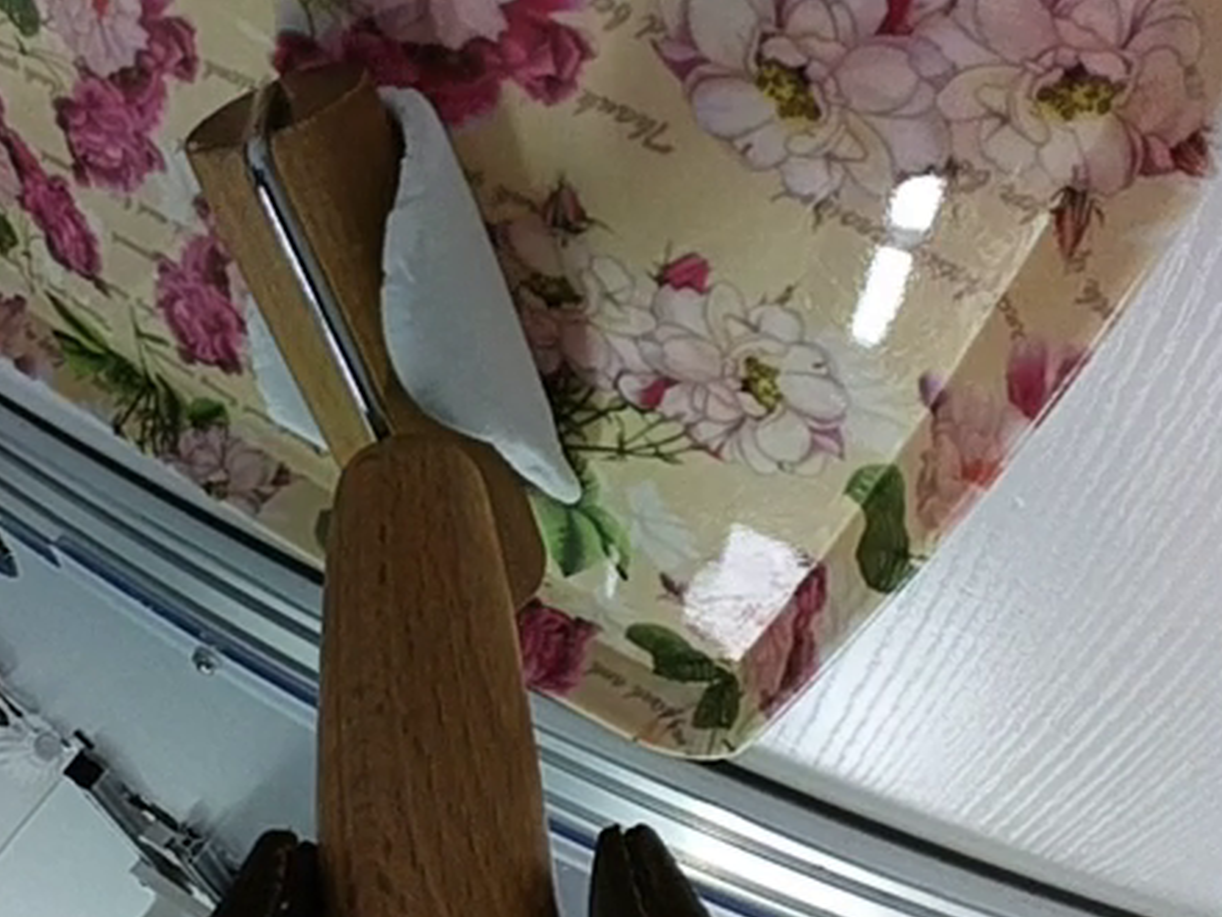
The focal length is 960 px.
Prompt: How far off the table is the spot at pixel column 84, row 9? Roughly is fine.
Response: 0 millimeters

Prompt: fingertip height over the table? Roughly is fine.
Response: 85 millimeters

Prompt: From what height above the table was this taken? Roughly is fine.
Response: 115 millimeters

